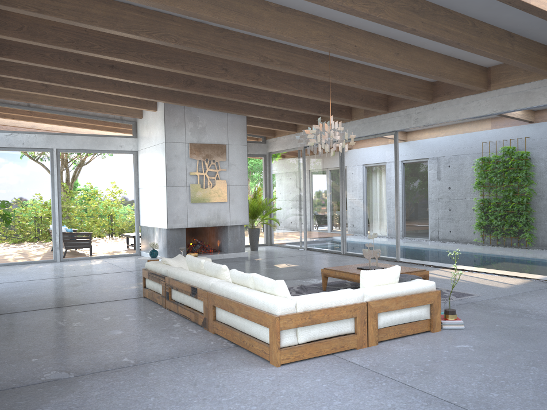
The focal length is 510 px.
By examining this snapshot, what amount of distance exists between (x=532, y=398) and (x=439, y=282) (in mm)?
4698

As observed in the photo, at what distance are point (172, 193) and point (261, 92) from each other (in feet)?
9.81

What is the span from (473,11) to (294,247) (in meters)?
8.55

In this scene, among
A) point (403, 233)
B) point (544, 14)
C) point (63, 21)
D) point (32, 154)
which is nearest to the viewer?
point (544, 14)

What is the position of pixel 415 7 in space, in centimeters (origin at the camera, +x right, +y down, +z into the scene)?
(168, -235, 609)

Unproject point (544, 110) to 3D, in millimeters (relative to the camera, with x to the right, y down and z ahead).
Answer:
(6513, -2267, 12292)

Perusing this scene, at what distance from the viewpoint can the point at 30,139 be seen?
11726 millimetres

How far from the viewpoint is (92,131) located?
40.9ft

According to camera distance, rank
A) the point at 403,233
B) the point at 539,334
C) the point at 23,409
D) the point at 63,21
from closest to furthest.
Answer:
the point at 23,409
the point at 539,334
the point at 63,21
the point at 403,233

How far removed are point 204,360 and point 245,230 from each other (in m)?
10.3

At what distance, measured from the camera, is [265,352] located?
4.34m

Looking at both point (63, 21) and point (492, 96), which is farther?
point (492, 96)

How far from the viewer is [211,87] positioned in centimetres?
984

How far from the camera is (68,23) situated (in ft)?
21.0

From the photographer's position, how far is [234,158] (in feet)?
39.7

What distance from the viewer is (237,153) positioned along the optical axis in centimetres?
1213

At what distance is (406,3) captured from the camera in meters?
6.02

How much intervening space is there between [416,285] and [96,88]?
7.49 m

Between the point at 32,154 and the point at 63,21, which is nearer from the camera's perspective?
the point at 63,21

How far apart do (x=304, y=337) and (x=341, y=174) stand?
825cm

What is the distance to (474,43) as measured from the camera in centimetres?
665

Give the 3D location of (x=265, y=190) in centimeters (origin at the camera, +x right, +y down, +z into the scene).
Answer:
(-23, -41, 1498)

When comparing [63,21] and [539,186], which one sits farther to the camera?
[539,186]
